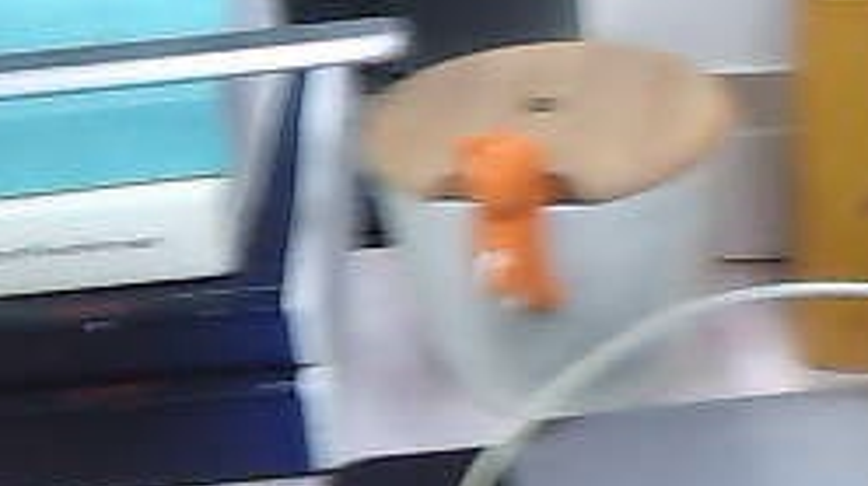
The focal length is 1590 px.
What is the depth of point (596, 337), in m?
0.434
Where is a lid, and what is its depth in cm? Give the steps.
Location: (621, 120)
Edges: (365, 122), (729, 122)
Span in the image = 729 − 365 = 364 px
Physical span ≈ 10.3 cm
Distance = focal length × physical span / span in the image = 1590 × 10.3 / 364 = 45.0 cm
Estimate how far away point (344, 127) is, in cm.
57.2
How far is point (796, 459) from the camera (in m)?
0.394
